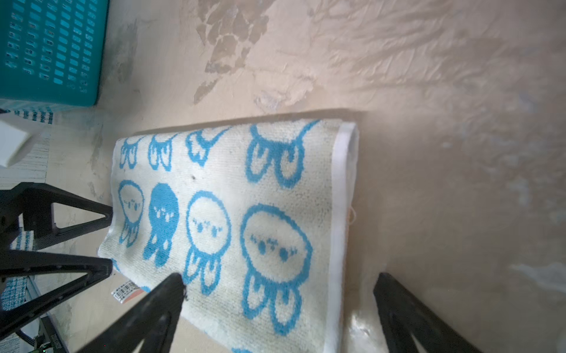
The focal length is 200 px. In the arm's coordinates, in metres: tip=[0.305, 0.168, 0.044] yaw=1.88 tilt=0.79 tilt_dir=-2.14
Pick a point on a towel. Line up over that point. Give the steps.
Towel: pixel (233, 200)
Where the gripper would land: (296, 274)
Offset right in the image: about -0.046 m
Offset up in the image: about 0.039 m
Image right, in the arm's axes = (cos(yaw), sin(yaw)) = (cos(1.88), sin(1.88)) = (-0.304, 0.953)
Image up, in the arm's axes = (-sin(yaw), cos(yaw)) = (-0.953, -0.304)
Move = offset right * image right + offset up * image up = -0.046 * (-0.304, 0.953) + 0.039 * (-0.953, -0.304) = (-0.023, -0.056) m
New position = tip + move = (0.305, 0.168) + (-0.023, -0.056) = (0.282, 0.112) m
Length of the move = sqrt((-0.023)^2 + (-0.056)^2) = 0.061 m
Lined up to begin with (within 0.02 m)? 0.061 >= 0.02, so no
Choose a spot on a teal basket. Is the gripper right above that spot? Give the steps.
Teal basket: pixel (52, 32)
Where the gripper would land: (296, 274)
Offset right in the image: about -0.330 m
Offset up in the image: about 0.245 m
Image right, in the arm's axes = (cos(yaw), sin(yaw)) = (cos(1.88), sin(1.88)) = (-0.304, 0.953)
Image up, in the arm's axes = (-sin(yaw), cos(yaw)) = (-0.953, -0.304)
Move = offset right * image right + offset up * image up = -0.330 * (-0.304, 0.953) + 0.245 * (-0.953, -0.304) = (-0.133, -0.389) m
New position = tip + move = (0.305, 0.168) + (-0.133, -0.389) = (0.172, -0.221) m
Length of the move = sqrt((-0.133)^2 + (-0.389)^2) = 0.411 m
Lined up (within 0.02 m)? 0.411 >= 0.02, so no
